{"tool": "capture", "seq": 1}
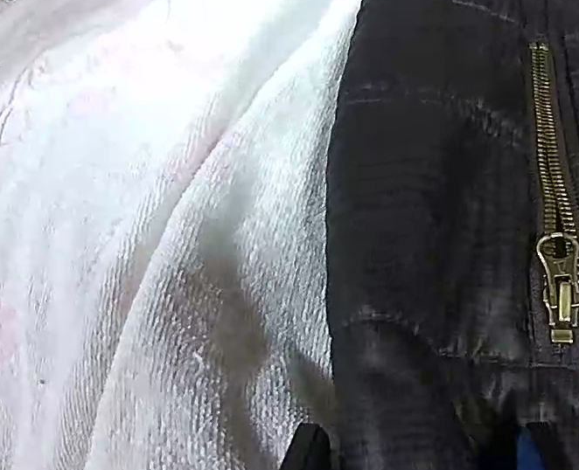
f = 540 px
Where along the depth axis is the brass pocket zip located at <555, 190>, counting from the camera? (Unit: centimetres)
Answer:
14.9
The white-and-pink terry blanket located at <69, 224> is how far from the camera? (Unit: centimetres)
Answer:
21.3
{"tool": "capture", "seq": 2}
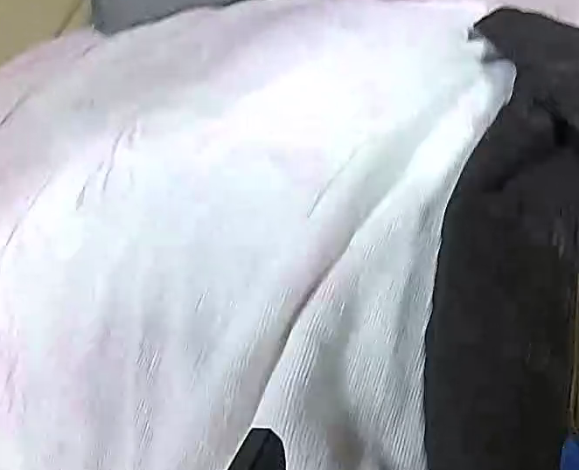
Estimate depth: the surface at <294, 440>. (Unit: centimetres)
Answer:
18.5
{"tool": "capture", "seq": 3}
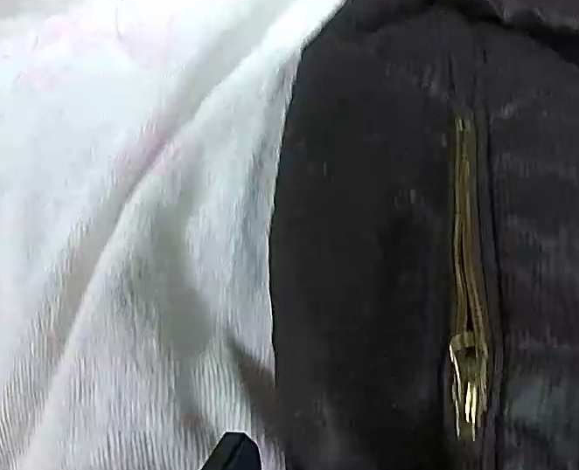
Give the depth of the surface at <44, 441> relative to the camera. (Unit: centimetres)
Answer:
14.1
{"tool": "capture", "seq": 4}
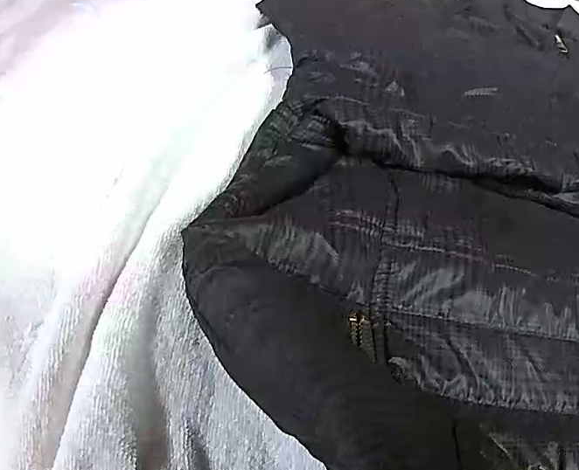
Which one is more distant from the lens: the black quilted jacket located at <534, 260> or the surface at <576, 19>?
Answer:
surface at <576, 19>
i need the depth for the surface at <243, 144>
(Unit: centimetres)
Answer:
30.9
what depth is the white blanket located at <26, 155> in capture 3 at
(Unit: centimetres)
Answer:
22.6
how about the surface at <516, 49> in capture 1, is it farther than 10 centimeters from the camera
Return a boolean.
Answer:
True
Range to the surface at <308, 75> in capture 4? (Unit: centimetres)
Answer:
30.2
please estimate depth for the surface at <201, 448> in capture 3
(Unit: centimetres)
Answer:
15.2
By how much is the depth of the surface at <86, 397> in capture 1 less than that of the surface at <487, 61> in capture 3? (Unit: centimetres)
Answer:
9.5
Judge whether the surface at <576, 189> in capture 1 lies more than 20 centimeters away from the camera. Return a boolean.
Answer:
False
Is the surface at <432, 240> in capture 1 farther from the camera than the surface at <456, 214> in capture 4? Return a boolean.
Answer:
False
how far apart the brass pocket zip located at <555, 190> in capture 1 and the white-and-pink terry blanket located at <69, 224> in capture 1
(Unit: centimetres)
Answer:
18.5
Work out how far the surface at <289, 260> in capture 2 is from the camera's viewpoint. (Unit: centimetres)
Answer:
25.9
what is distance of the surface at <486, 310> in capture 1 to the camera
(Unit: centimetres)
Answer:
12.9
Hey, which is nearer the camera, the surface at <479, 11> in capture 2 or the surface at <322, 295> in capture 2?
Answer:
surface at <322, 295> in capture 2
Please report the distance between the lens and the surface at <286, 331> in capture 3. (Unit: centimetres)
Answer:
16.6
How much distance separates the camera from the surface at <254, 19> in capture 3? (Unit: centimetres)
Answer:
28.8
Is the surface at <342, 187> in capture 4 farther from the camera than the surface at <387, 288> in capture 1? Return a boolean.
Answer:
True
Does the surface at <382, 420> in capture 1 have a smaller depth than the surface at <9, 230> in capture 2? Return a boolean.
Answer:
True
